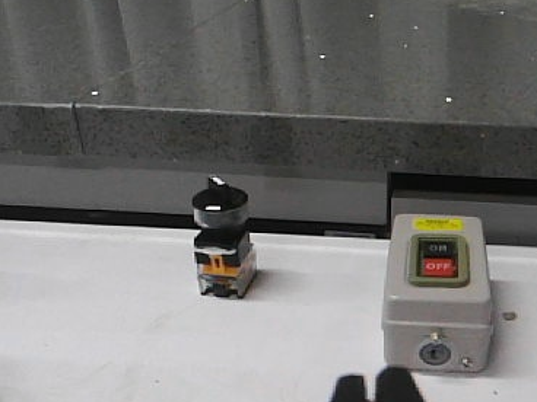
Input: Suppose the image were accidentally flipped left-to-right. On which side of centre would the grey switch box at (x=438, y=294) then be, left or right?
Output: left
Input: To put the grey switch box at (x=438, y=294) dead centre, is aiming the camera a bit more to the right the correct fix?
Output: yes
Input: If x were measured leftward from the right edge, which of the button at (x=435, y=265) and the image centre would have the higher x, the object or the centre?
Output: the centre
